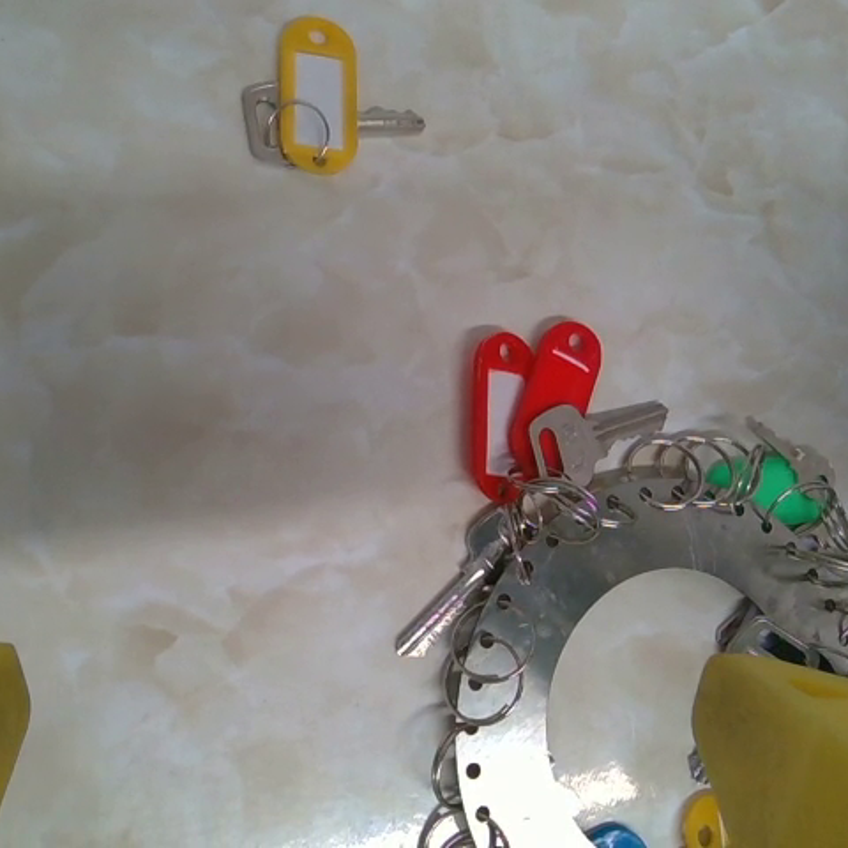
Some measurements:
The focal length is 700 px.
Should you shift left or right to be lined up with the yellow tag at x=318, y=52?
Compared with the jaws, the yellow tag at x=318, y=52 is off to the left.
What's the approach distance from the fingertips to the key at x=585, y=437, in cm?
The along-axis distance from the fingertips to the key at x=585, y=437 works out to 11.6 cm.
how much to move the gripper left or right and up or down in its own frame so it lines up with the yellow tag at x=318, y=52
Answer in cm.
To center the yellow tag at x=318, y=52 on the tool axis, the gripper moves 1.3 cm to the left and 8.2 cm up.
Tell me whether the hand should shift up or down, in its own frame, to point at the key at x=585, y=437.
For pointing at the key at x=585, y=437, the required vertical shift in the gripper's frame is down.
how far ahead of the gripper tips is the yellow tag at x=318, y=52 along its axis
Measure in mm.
In the gripper's forward direction, the gap from the tips to the yellow tag at x=318, y=52 measures 157 mm.
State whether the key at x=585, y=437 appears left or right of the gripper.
Horizontally, the key at x=585, y=437 is offset from the gripper to the right.
